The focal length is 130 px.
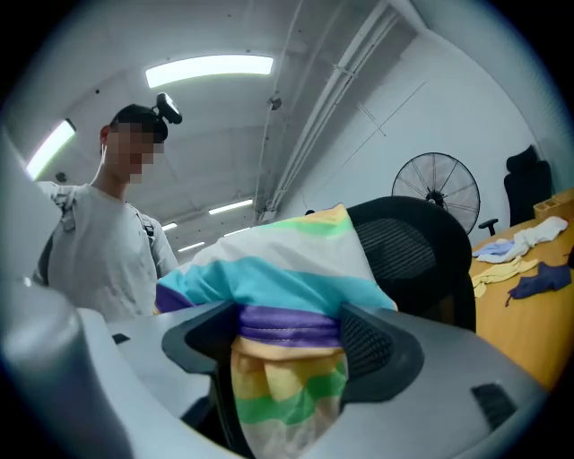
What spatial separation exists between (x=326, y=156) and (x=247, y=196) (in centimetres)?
308.6

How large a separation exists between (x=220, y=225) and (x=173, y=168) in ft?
11.087

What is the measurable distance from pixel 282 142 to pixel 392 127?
2299 millimetres

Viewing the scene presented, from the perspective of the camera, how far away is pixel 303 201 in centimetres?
360.7

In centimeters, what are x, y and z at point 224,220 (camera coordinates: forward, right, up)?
(523.6, -256.8, 54.5)

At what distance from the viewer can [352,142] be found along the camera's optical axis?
67.66 inches

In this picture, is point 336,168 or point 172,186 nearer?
point 336,168

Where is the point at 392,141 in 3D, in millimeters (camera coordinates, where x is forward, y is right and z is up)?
(1208, 1279, 1125)

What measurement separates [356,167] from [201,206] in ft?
14.510

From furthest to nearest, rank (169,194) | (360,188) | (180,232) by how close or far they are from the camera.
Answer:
(180,232), (169,194), (360,188)

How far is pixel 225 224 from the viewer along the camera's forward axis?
17.870ft

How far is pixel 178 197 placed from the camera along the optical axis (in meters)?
3.127

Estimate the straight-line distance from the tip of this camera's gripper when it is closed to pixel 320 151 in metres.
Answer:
2.905

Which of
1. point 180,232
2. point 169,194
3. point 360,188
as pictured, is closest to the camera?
point 360,188

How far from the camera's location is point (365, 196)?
188.6 centimetres

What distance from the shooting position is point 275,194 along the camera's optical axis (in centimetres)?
365.5

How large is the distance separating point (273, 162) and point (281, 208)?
2.248m

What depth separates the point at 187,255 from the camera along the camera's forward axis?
5050 millimetres

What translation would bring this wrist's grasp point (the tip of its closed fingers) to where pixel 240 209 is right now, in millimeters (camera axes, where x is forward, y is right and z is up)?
(4868, -1772, 973)

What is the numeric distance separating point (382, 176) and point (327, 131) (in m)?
1.302

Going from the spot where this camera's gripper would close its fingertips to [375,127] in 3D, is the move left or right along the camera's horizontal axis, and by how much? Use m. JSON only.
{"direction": "right", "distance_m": 1.159}

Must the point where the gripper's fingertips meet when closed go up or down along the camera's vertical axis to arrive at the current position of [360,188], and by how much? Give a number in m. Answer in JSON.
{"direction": "up", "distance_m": 0.753}

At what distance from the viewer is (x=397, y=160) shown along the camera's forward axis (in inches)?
49.34

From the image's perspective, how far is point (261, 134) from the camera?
248.3cm

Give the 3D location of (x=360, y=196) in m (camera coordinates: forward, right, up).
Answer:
(1.963, 1.176, 0.585)

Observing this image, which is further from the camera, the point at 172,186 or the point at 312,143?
the point at 172,186

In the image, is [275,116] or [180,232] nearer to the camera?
[275,116]
